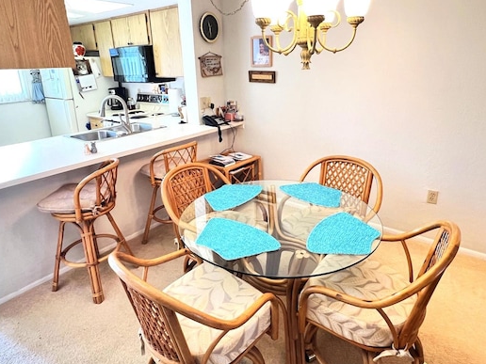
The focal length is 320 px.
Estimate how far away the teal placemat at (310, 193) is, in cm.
196.3
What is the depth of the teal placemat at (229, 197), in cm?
196.0
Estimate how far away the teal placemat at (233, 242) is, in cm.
147.9
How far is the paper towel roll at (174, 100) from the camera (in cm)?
382.8
